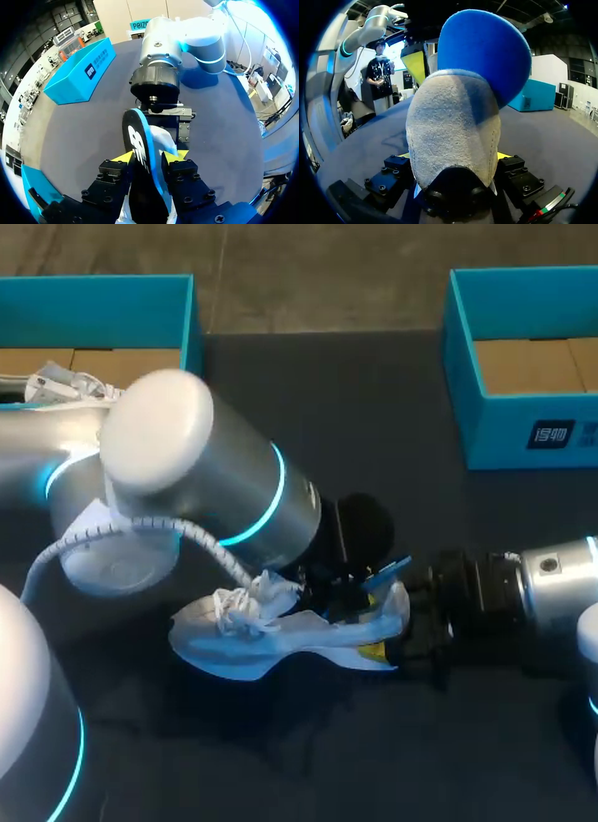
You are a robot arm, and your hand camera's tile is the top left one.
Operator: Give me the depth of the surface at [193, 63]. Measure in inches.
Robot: Around 14.1 inches.
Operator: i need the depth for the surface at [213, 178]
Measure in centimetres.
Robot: Around 15.4 centimetres.
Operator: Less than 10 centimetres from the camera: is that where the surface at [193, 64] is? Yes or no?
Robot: No.
